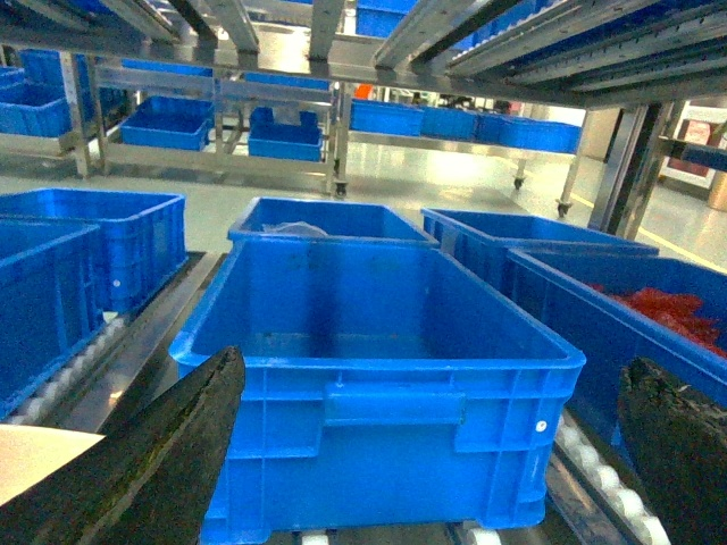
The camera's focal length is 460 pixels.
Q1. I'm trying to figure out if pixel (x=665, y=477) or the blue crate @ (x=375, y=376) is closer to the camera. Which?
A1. Pixel (x=665, y=477).

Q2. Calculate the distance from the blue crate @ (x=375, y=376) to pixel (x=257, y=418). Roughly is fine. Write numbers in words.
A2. Four inches.

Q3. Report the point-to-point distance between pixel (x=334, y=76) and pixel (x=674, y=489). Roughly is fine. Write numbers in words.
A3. Forty-two inches.

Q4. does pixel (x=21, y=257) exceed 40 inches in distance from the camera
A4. No.

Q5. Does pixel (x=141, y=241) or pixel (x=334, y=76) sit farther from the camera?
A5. Pixel (x=334, y=76).

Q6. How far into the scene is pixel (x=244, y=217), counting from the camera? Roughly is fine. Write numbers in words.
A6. Thirty-four inches.

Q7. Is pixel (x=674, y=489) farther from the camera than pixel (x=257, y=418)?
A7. No.

